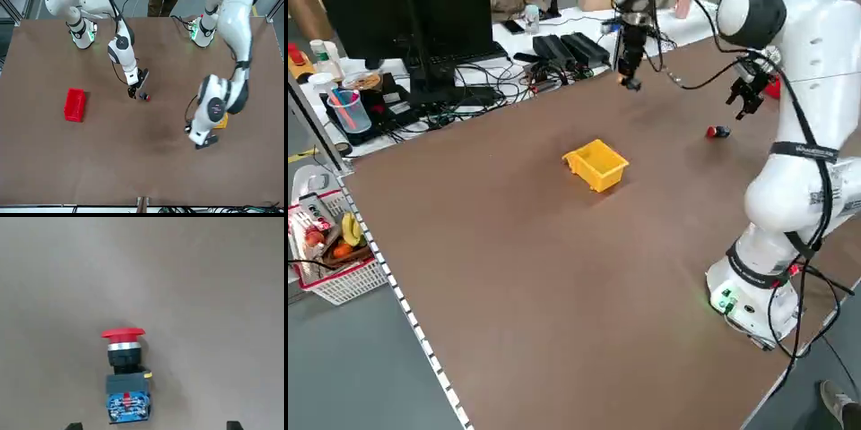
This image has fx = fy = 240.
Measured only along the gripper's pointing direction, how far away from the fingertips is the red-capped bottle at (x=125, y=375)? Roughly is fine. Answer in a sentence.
Along the tool axis, the red-capped bottle at (x=125, y=375) sits beyond the tool tip by 4 cm.
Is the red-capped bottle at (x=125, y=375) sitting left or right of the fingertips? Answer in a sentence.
To center on the red-capped bottle at (x=125, y=375), the arm must translate left.
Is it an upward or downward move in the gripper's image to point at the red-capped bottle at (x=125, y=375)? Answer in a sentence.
Judging by the wrist camera, the tool tip reaches alignment with the red-capped bottle at (x=125, y=375) by moving up.
